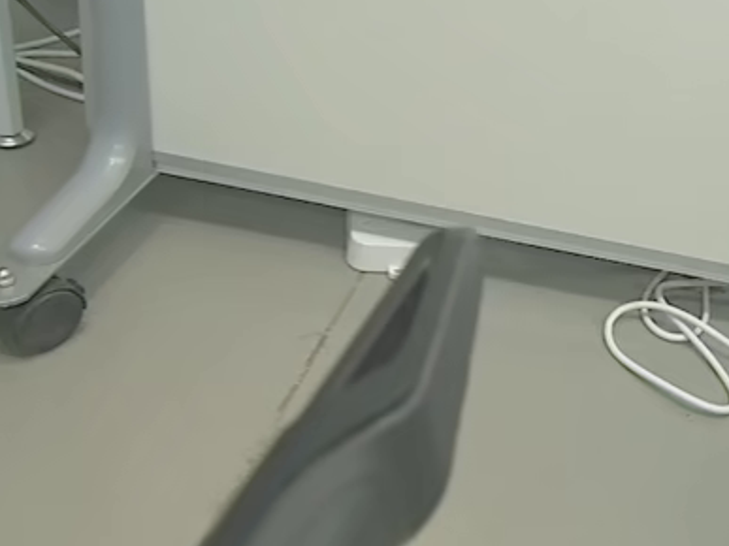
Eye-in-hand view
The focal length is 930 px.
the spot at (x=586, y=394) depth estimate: 78.1 cm
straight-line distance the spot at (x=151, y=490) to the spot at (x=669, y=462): 37.2 cm
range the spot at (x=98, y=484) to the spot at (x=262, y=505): 66.5 cm
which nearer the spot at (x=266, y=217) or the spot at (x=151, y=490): the spot at (x=151, y=490)
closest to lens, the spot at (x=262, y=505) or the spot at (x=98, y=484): the spot at (x=262, y=505)
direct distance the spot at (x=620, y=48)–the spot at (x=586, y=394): 29.5 cm
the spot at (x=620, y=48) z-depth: 71.8 cm
